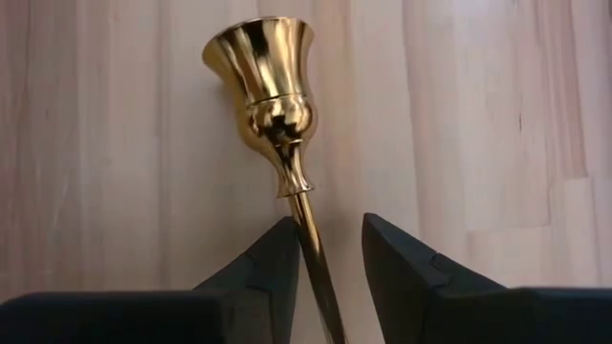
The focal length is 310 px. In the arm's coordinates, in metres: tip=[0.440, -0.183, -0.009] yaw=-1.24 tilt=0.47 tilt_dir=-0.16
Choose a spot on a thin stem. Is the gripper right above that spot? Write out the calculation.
Thin stem: pixel (308, 234)
Spot straight below the gripper: (330, 225)
Gap right in the image ≈ -0.014 m
Gap up in the image ≈ -0.001 m
Image right, in the arm's axes = (cos(yaw), sin(yaw)) = (cos(-1.24), sin(-1.24)) = (0.325, -0.946)
Image up, in the arm's axes = (-sin(yaw), cos(yaw)) = (0.946, 0.325)
Move = gap right × image right + gap up × image up = -0.014 × (0.325, -0.946) + (-0.001) × (0.946, 0.325) = (-0.005, 0.013) m
New position = tip + move = (0.440, -0.183) + (-0.005, 0.013) = (0.435, -0.170) m
Length of the move = √((-0.005)² + 0.013²) = 0.014 m
Lined up (within 0.02 m)? 0.014 < 0.02, so yes
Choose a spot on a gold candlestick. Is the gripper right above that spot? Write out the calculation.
Gold candlestick: pixel (276, 115)
Spot straight below the gripper: (330, 225)
Gap right in the image ≈ -0.025 m
Gap up in the image ≈ 0.032 m
Image right, in the arm's axes = (cos(yaw), sin(yaw)) = (cos(-1.24), sin(-1.24)) = (0.325, -0.946)
Image up, in the arm's axes = (-sin(yaw), cos(yaw)) = (0.946, 0.325)
Move = gap right × image right + gap up × image up = -0.025 × (0.325, -0.946) + 0.032 × (0.946, 0.325) = (0.022, 0.034) m
New position = tip + move = (0.440, -0.183) + (0.022, 0.034) = (0.462, -0.149) m
Length of the move = √(0.022² + 0.034²) = 0.040 m
Lined up (within 0.02 m)? 0.040 ≥ 0.02, so no
